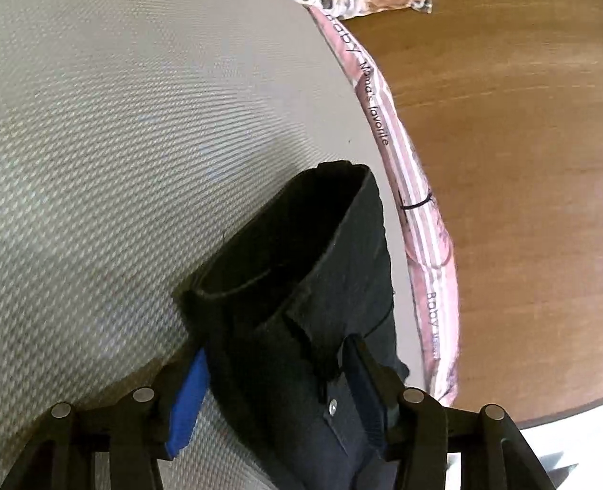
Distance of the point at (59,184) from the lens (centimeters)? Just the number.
7.1
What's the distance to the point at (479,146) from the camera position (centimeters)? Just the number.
57.9
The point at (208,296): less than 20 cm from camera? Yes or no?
yes
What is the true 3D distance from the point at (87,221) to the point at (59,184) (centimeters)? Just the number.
1.7
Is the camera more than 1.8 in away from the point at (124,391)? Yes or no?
yes
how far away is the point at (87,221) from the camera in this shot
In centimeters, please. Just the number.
8.0
